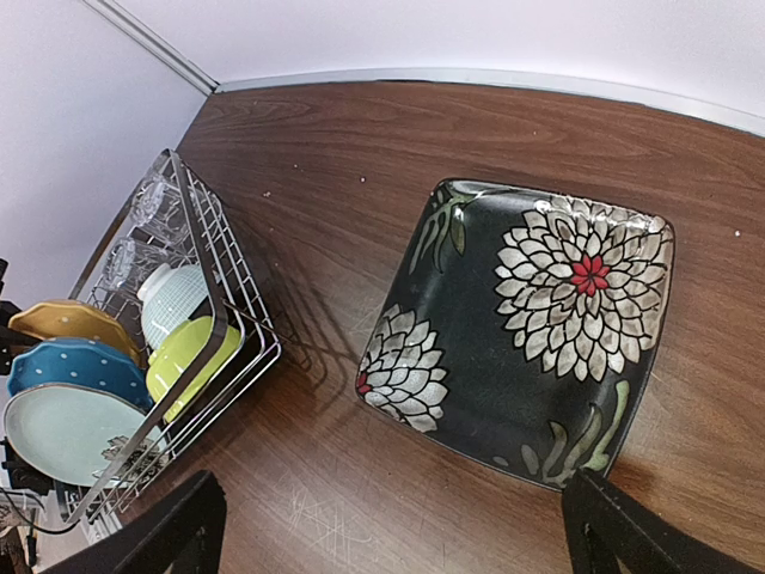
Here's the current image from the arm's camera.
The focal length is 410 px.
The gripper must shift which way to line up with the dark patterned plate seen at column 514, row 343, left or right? right
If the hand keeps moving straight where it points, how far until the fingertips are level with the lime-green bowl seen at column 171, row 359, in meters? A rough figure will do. 0.19 m
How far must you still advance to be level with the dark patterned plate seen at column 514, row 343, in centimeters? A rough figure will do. 17 cm
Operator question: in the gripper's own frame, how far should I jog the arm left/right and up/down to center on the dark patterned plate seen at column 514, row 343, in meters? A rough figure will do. right 0.08 m and down 0.06 m
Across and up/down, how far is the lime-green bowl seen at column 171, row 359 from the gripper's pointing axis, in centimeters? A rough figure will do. left 18 cm and down 9 cm
